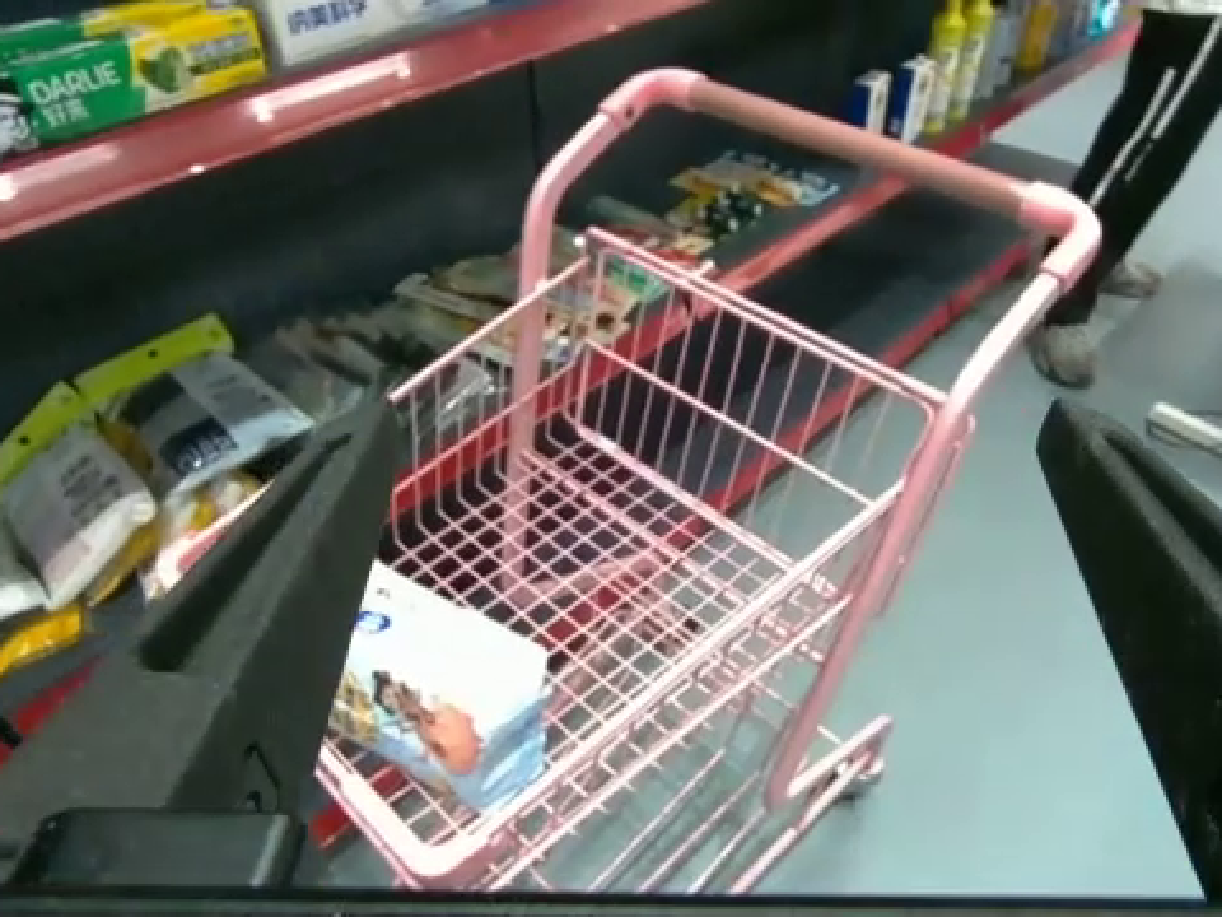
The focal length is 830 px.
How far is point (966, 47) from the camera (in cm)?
143.1
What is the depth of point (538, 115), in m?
1.176
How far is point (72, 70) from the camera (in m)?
0.541
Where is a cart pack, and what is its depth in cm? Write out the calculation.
Location: (439, 689)
Edge pixels: (407, 770), (483, 617)
Size in the image = sqrt((483 - 407)^2 + (770 - 617)^2) = 171 px
Real size: about 11.4 cm
Depth = focal length * real size / size in the image = 830 * 11.4 / 171 = 55.3 cm
